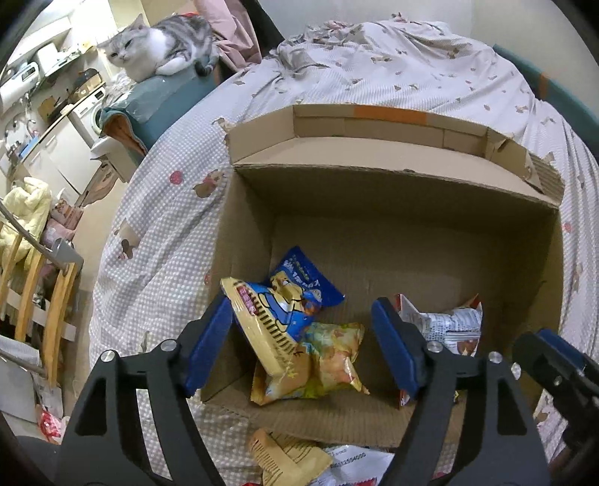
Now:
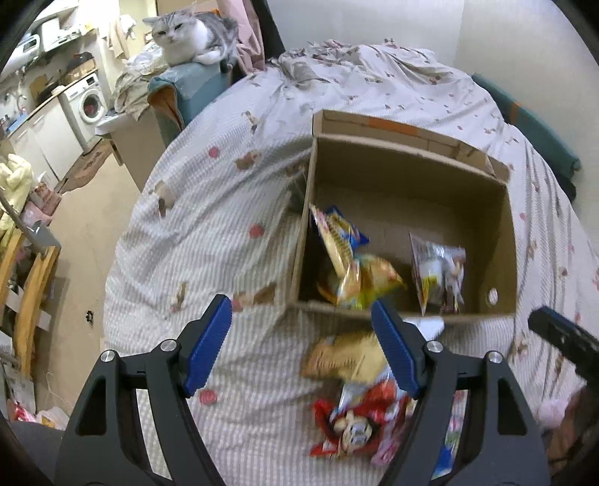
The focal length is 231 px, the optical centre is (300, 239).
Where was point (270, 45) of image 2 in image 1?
[264, 35]
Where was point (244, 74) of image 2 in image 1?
[233, 71]
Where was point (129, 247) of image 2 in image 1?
[103, 291]
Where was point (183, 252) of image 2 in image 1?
[145, 300]
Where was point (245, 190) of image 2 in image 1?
[205, 223]
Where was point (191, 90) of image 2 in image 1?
[149, 110]
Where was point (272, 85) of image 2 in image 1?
[260, 79]
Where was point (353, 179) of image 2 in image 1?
[320, 208]
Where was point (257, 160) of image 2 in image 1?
[220, 182]
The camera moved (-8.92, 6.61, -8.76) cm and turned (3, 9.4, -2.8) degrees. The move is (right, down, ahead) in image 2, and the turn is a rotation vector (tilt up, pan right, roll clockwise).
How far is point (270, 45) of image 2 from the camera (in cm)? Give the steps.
In image 1: (264, 35)
Lens distortion: too large to triangulate
Depth by eye ≈ 84.9 cm
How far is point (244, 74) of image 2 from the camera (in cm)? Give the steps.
In image 1: (233, 71)
Lens distortion: too large to triangulate
Depth by eye ≈ 69.0 cm
